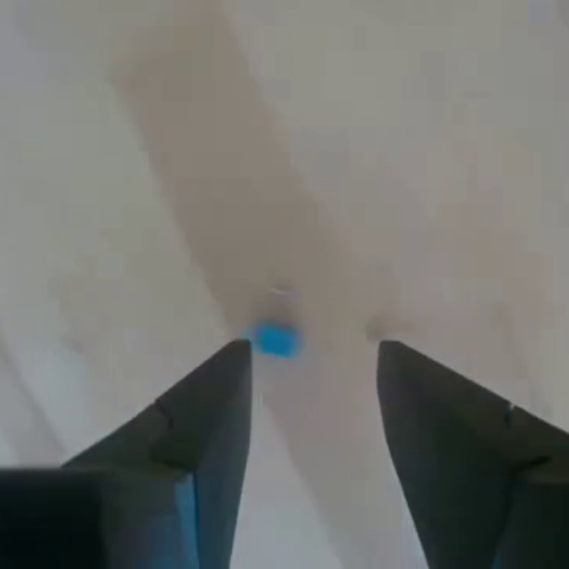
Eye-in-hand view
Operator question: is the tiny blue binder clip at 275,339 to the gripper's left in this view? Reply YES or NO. YES
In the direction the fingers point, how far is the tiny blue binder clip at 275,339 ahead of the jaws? 7.5 cm
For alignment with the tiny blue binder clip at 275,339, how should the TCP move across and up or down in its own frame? 1.0 cm left; 3.0 cm down
